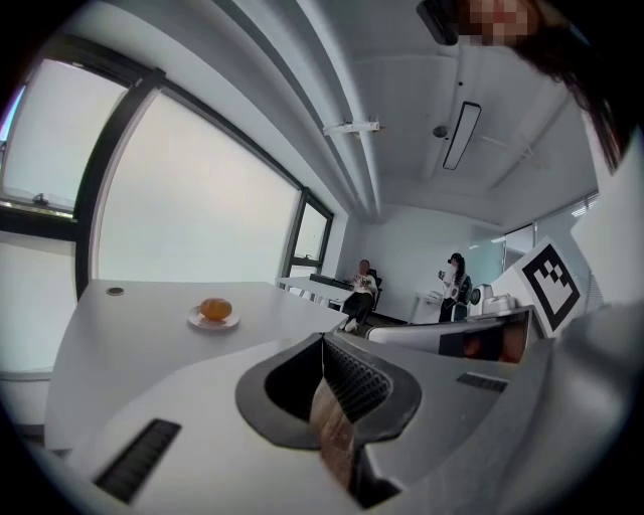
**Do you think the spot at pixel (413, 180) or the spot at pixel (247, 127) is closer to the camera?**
The spot at pixel (247, 127)

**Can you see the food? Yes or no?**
Yes

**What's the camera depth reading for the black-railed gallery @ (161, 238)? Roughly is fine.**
This image doesn't seem to have a black-railed gallery in it.

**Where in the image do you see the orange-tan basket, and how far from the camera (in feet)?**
I can't find the orange-tan basket in this picture.

